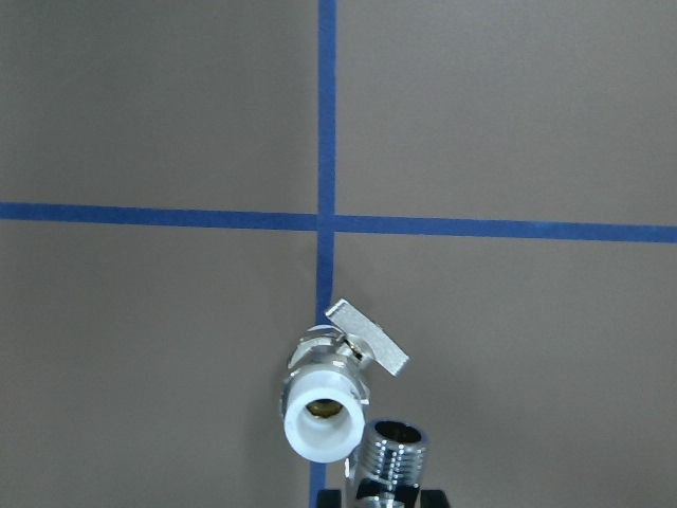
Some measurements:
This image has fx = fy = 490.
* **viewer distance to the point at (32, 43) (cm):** 27.1
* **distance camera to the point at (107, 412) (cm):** 30.2
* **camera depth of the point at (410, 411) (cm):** 30.2
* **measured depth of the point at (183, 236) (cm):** 28.7
